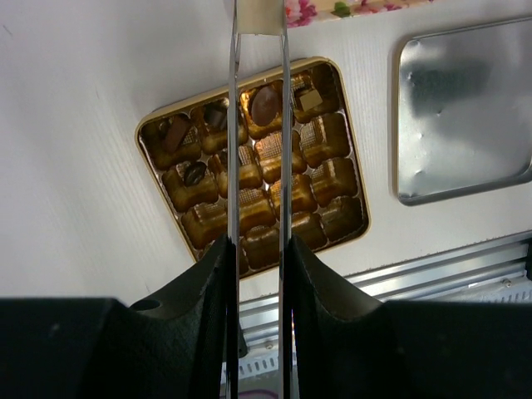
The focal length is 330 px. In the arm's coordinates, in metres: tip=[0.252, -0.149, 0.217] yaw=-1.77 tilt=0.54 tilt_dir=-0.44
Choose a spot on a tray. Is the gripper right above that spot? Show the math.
Tray: at (464, 100)
Spot straight below the gripper: (233, 150)
Gap right in the picture ~ 0.252 m
Gap up in the picture ~ 0.050 m
Picture right, in the arm's axes = (cos(yaw), sin(yaw)) = (cos(-1.77), sin(-1.77)) = (-0.198, -0.980)
Picture up, in the arm's axes = (-sin(yaw), cos(yaw)) = (0.980, -0.198)
Move = gap right * picture right + gap up * picture up = 0.252 * (-0.198, -0.980) + 0.050 * (0.980, -0.198) = (-0.001, -0.257) m
Goal = tip + move = (0.252, -0.149) + (-0.001, -0.257) = (0.251, -0.406) m
Distance to move = sqrt((-0.001)**2 + (-0.257)**2) = 0.257 m
Lined up (within 0.02 m)? 0.257 >= 0.02, so no
